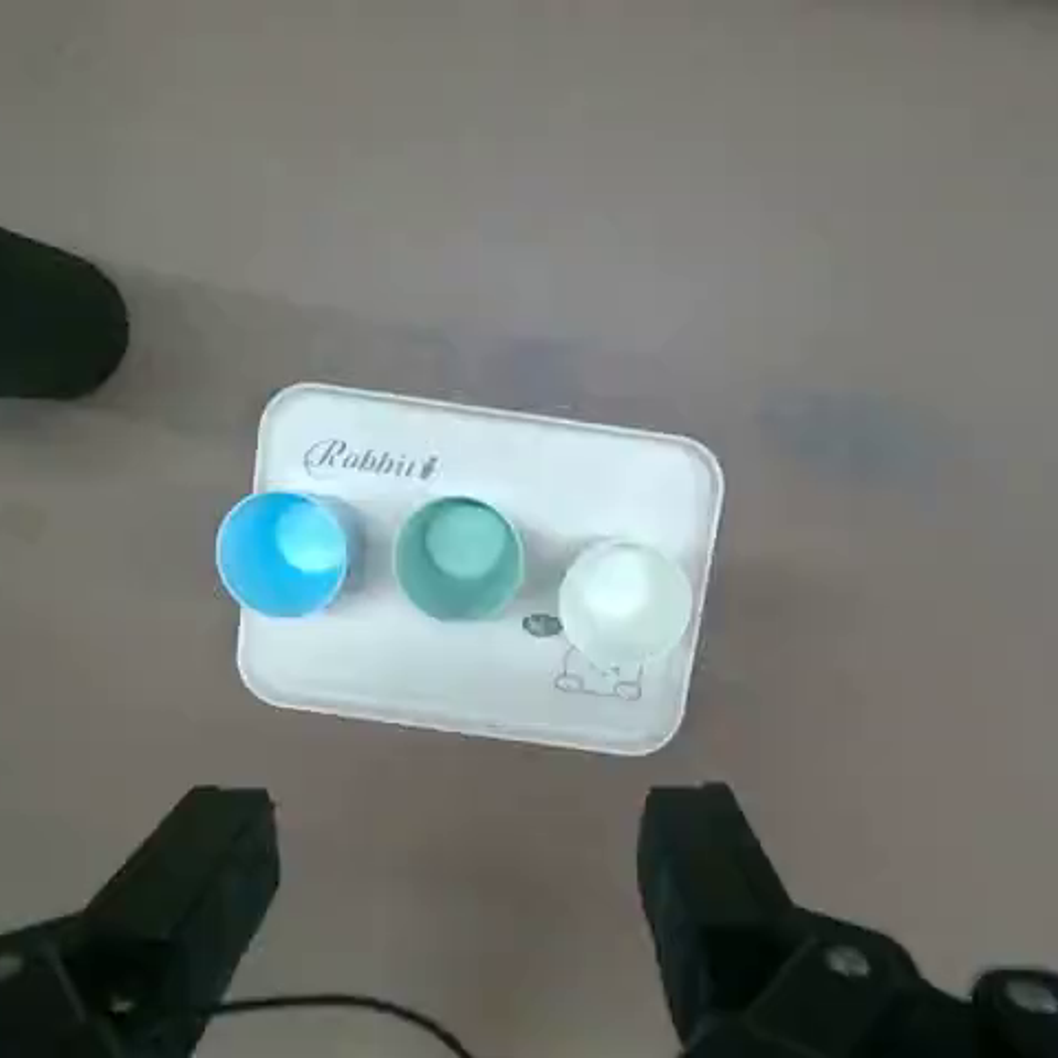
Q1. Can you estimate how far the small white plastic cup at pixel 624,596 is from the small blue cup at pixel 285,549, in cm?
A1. 22.5cm.

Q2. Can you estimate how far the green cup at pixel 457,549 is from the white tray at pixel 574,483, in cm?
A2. 9.0cm.

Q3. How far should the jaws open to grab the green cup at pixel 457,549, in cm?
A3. 8.1cm.

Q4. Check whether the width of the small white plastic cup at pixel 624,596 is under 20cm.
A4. Yes.

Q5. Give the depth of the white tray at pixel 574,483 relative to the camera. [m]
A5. 0.570m.

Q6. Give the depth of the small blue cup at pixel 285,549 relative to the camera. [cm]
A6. 54.0cm.

